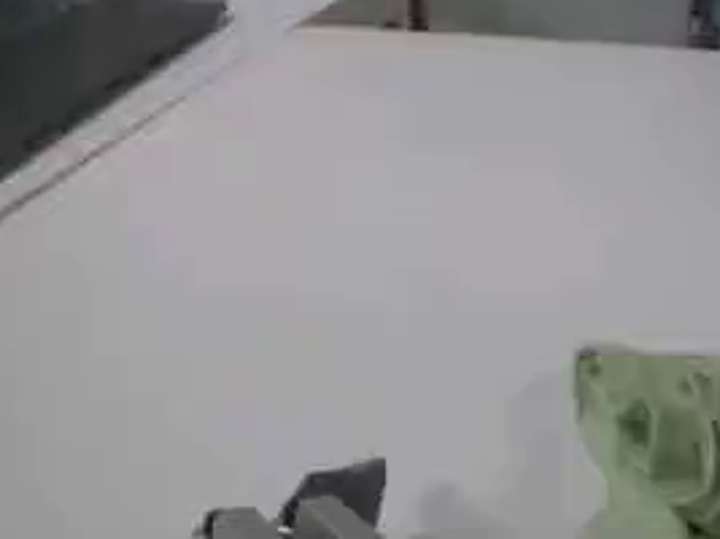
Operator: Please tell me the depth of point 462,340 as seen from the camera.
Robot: approximately 309 millimetres
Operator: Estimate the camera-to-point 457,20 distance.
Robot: approximately 1977 millimetres
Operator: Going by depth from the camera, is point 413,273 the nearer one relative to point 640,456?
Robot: no
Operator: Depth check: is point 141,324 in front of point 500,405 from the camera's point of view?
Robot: no
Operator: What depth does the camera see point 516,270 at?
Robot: approximately 348 millimetres
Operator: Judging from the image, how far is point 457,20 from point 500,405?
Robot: approximately 1811 millimetres
